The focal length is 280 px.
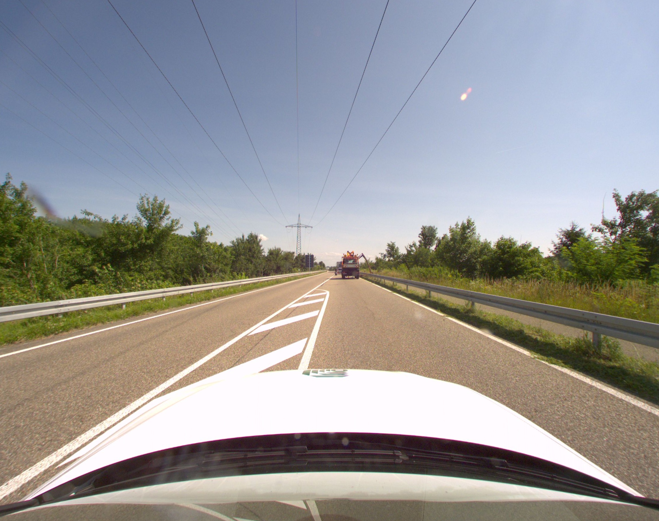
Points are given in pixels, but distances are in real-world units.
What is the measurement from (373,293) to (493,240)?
59.9 feet

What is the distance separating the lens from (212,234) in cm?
2386

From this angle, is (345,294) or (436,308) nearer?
(436,308)

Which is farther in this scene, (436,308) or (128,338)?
(436,308)

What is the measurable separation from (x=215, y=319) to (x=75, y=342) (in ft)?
10.5

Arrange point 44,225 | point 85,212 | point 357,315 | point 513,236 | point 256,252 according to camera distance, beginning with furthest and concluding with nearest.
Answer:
point 256,252 → point 513,236 → point 85,212 → point 44,225 → point 357,315

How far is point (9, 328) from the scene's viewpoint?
5.76 m

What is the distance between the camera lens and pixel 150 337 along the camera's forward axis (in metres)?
6.12

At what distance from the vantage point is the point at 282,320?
7.93 meters

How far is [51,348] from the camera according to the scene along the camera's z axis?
5.26m

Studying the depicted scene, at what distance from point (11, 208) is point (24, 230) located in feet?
3.41

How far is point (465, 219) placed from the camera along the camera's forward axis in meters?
27.5

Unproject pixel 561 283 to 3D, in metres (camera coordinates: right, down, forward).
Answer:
(8.68, 0.87, 10.63)

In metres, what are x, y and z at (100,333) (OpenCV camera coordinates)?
(-5.57, 1.75, 6.55)

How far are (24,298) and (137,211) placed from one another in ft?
27.8

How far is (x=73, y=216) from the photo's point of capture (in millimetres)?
67562

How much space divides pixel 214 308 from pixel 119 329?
12.4ft

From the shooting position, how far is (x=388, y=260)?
232 ft

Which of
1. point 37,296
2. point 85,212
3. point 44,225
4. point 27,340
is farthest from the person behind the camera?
point 85,212

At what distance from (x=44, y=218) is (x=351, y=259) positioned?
31.0 meters

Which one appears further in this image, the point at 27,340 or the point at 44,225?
the point at 44,225

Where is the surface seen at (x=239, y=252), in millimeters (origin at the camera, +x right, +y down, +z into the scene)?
(-13532, -1220, 41276)

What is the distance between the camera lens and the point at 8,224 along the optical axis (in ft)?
35.4
